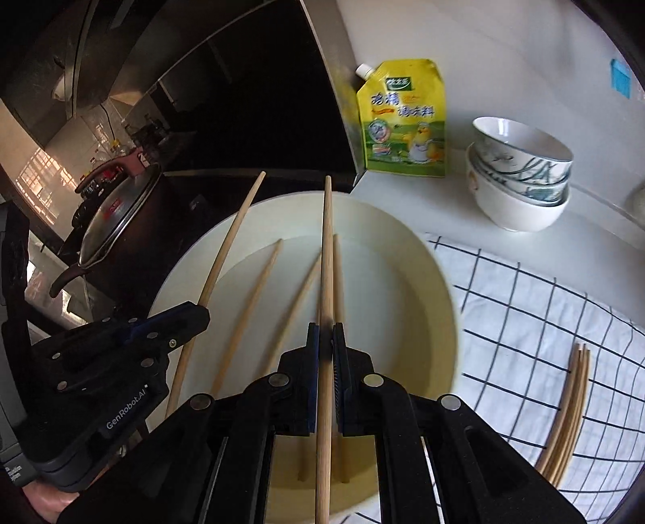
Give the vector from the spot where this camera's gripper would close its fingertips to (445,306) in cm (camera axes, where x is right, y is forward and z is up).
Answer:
(8.0, 2.2, 1.5)

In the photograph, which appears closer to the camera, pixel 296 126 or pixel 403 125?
pixel 403 125

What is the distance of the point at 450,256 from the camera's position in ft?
0.755

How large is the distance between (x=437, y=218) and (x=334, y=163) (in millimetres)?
173

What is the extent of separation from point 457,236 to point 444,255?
4.9cm

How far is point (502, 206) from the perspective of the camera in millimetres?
192

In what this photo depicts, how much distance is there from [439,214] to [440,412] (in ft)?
0.894

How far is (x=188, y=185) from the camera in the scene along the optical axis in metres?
0.557

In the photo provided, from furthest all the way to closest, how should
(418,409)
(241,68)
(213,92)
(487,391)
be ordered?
(213,92)
(241,68)
(487,391)
(418,409)

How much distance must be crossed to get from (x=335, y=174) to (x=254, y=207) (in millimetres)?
168

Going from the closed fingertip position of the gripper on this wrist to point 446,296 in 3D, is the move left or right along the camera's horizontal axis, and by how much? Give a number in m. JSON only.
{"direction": "right", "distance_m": 0.079}

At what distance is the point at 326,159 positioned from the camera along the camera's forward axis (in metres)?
0.350

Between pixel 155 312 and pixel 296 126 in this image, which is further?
pixel 296 126

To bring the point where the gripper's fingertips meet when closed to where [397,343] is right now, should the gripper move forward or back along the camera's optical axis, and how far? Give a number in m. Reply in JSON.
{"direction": "forward", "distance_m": 0.063}

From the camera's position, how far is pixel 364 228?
0.758 ft

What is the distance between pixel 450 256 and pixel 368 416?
0.209 meters

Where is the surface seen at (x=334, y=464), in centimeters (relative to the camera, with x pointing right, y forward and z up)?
(0.8, 14.8, -14.4)

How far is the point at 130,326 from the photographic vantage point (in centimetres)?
11.8

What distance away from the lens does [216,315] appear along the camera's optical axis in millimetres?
259

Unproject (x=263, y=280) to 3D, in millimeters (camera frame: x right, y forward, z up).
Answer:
(-65, 261, -6)

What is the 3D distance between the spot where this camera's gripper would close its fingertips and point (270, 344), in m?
0.110

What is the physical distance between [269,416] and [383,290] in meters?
0.173

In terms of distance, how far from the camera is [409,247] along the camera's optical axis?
0.189m

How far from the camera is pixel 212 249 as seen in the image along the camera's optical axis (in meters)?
0.264

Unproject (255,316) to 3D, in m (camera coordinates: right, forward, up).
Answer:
(-0.069, 0.243, -0.042)

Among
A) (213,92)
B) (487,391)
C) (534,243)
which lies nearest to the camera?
(487,391)
